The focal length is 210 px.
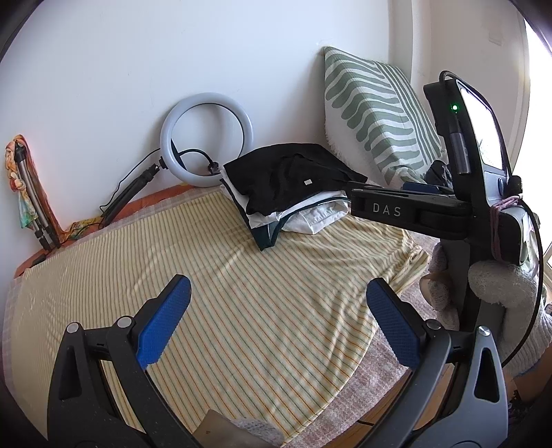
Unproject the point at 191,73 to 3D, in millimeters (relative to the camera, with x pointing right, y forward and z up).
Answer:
(-217, 410, 357)

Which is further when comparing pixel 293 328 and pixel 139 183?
pixel 139 183

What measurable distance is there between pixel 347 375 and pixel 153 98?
0.637 meters

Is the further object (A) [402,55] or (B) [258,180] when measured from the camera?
(A) [402,55]

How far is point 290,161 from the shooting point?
16.72 inches

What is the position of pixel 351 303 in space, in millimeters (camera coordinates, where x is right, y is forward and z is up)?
(103, 270, -123)

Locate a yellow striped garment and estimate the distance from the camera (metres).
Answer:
(214, 296), 0.284 metres

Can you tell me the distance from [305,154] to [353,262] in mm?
251

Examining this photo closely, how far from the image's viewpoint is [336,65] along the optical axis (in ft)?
1.892

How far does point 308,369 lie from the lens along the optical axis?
0.655 feet

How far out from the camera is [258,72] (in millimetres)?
508

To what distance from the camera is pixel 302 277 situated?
313mm

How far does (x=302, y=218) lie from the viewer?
0.373 meters

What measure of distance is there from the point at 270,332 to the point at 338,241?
0.202 m

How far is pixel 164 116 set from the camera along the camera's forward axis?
1.409 feet

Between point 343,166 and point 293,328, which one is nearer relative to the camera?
point 293,328

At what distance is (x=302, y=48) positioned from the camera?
0.532 meters

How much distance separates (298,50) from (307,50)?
4.1cm
